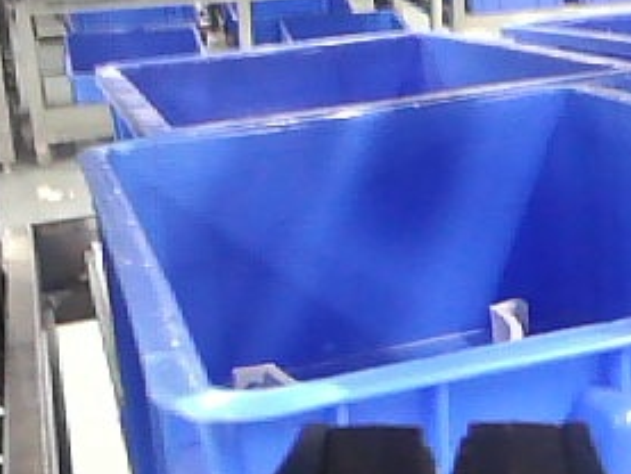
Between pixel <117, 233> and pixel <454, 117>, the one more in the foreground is pixel <117, 233>.
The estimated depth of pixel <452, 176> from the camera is 28.2 inches.
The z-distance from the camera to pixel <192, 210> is 26.4 inches.
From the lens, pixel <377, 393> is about 11.2 inches away.
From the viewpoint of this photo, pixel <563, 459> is 4.1 inches away.
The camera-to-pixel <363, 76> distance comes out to 46.0 inches.
